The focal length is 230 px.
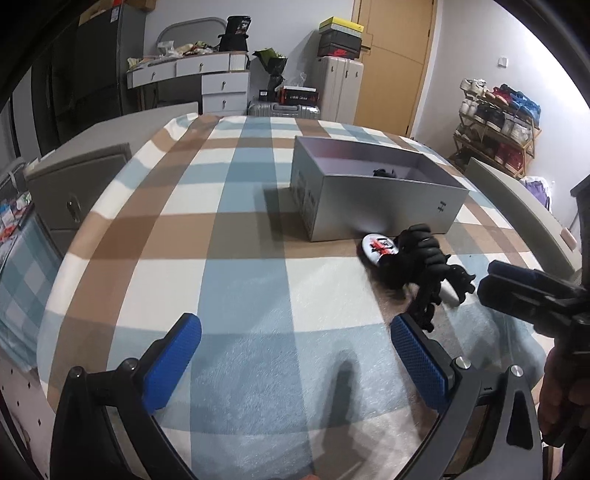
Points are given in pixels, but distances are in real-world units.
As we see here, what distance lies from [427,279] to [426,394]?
0.316 ft

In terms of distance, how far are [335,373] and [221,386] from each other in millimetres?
65

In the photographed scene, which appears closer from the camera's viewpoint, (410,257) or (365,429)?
(365,429)

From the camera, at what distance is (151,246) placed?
0.560 feet

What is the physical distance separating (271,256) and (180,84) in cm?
214.3

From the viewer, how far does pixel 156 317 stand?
0.127 meters

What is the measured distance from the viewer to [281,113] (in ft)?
4.113

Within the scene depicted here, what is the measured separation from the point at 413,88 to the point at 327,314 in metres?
2.636

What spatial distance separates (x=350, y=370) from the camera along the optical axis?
0.393ft

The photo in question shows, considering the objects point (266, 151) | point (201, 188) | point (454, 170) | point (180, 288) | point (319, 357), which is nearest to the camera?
point (319, 357)

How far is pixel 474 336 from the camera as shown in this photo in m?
0.137

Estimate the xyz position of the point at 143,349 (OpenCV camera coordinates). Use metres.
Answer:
(-0.096, 0.061, 0.110)

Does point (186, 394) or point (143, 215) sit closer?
point (186, 394)

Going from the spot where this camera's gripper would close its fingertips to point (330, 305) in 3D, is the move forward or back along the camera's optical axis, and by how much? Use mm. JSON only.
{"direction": "forward", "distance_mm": 22}

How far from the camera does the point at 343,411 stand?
0.332 ft

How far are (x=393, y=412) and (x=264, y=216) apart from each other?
192 mm

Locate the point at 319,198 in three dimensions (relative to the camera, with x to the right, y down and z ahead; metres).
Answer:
(0.018, -0.040, 0.164)

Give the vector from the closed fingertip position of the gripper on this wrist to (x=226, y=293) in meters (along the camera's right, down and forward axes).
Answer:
(-0.047, -0.007, 0.019)

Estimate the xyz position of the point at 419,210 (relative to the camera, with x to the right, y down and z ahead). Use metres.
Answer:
(0.120, -0.041, 0.194)

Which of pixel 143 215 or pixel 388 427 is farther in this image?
pixel 143 215

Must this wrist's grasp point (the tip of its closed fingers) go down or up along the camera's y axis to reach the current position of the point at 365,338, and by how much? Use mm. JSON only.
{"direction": "down", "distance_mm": 21}

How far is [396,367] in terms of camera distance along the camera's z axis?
0.121m

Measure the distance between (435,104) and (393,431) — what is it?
2.632 meters

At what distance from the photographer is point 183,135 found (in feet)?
1.259

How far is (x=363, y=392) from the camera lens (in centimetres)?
11.0

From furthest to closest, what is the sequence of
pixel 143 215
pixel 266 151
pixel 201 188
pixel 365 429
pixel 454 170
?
pixel 454 170 > pixel 266 151 > pixel 201 188 > pixel 143 215 > pixel 365 429

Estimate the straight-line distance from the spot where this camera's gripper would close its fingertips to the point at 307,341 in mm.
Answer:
21
